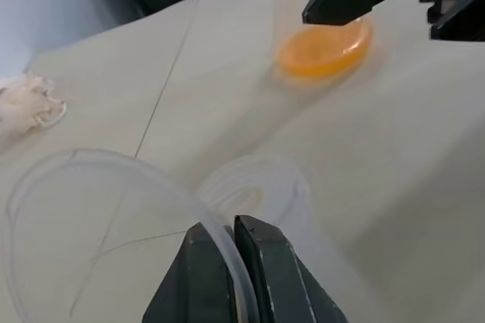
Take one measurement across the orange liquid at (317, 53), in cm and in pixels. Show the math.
Physical size ≈ 9.3 cm
Opposite edges: (276, 58), (369, 47)
Size in pixels = √((369 − 276)² + (58 − 47)²) = 94 px
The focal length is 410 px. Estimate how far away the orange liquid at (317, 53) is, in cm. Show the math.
Distance = focal length × physical size / size in pixels = 410 × 9.3 / 94 = 40.6 cm
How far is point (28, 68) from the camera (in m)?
0.83
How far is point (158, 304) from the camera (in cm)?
6.6
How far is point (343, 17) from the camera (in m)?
0.22
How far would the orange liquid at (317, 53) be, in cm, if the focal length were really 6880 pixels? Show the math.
Distance = focal length × physical size / size in pixels = 6880 × 9.3 / 94 = 680.7 cm
